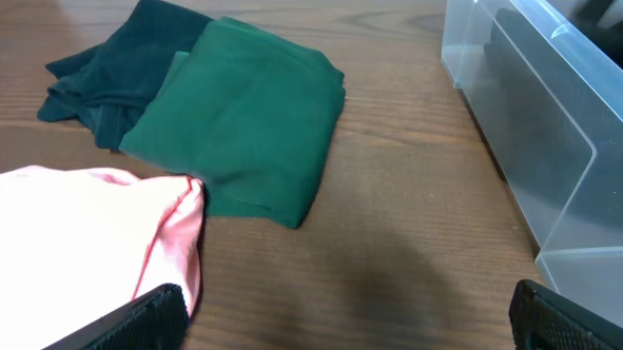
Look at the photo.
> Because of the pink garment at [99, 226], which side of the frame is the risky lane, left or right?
left
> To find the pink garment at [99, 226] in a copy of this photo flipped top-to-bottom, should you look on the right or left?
left
